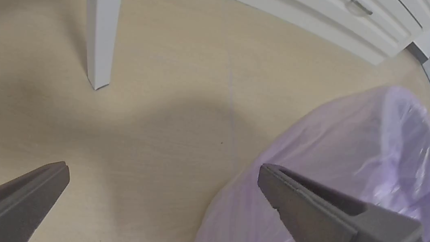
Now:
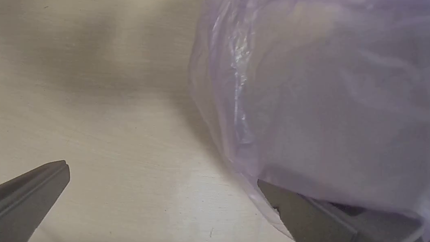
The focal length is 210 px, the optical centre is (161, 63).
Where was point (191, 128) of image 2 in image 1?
[157, 240]
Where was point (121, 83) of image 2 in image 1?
[85, 194]
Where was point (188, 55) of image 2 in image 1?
[154, 166]
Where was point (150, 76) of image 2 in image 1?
[116, 188]
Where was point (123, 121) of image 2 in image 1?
[87, 233]
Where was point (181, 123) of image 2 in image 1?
[147, 236]
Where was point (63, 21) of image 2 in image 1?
[26, 116]
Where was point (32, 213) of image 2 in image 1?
on the gripper
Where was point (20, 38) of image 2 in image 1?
out of view
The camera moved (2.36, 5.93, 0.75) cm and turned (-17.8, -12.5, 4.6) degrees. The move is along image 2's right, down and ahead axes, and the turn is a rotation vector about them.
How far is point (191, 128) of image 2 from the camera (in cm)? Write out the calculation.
Same point in image 1: (157, 240)
Lens distortion: too large to triangulate
Depth by eye ≈ 25.1 cm
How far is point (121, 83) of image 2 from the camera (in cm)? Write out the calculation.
Same point in image 1: (85, 194)
Lens distortion: too large to triangulate
Depth by eye ≈ 26.3 cm
